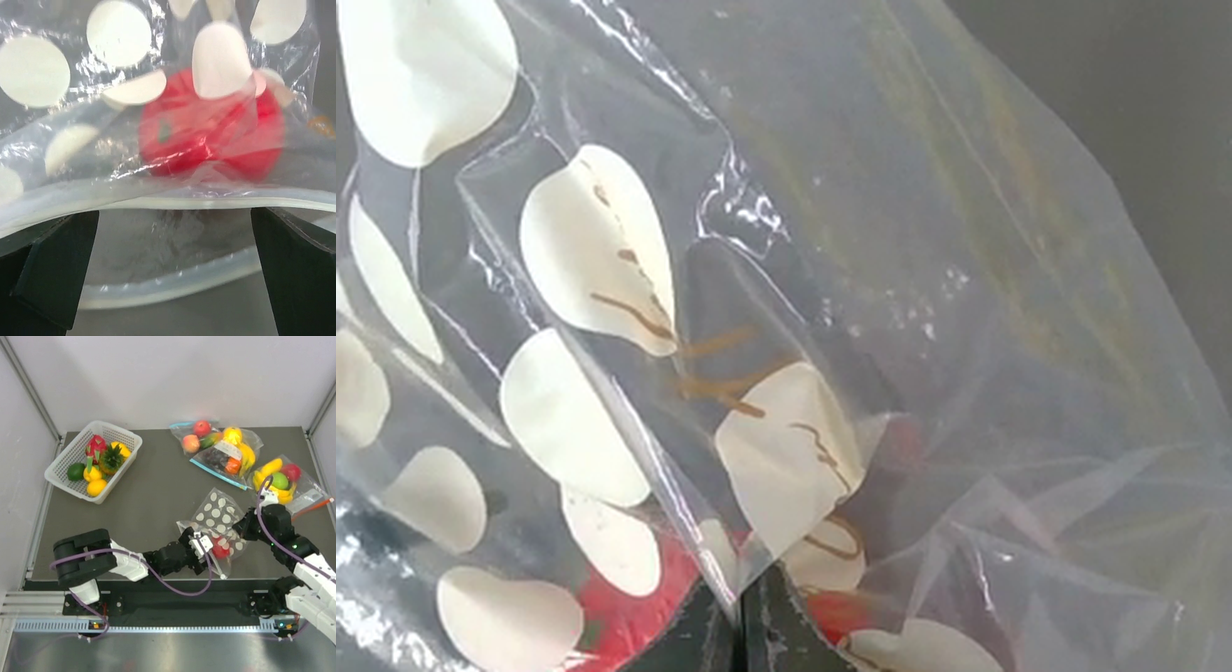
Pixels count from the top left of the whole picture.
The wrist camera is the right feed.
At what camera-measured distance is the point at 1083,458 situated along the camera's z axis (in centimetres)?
21.7

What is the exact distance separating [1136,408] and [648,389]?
4.97 inches

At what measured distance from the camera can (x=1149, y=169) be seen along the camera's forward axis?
227mm

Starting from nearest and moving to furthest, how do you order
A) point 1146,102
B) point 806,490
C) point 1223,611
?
point 806,490 < point 1223,611 < point 1146,102

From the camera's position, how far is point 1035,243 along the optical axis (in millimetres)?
233

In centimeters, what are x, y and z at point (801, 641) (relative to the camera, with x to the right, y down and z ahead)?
(0.2, 3.3, 10.1)

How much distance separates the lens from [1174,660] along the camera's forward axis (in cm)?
20.6

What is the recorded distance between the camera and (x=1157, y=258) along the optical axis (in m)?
0.224

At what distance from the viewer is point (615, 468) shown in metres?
0.153

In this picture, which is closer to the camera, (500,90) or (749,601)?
(749,601)

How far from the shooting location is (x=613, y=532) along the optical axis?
0.160m

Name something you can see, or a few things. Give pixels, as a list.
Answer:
- dotted bag (719, 334)

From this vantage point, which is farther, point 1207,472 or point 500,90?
point 1207,472

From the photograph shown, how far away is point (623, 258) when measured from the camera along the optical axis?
0.152m

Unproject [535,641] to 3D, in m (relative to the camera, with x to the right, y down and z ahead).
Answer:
(-0.048, 0.058, 0.179)

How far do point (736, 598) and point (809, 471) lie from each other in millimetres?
30

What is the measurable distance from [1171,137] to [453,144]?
0.156 meters

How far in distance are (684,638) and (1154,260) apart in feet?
0.532
